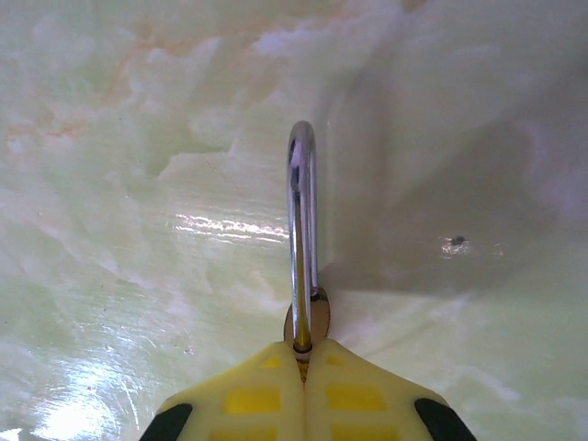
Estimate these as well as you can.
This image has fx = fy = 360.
Can you tell if the spot at [444, 166] is closer to the camera than the spot at [261, 234]?
=> Yes.
Give the depth of the spot at [542, 24] relative to the camera.
=> 71 mm.
Of the spot at [447, 400] and the spot at [180, 49], which is a longer way from the camera?
=> The spot at [447, 400].
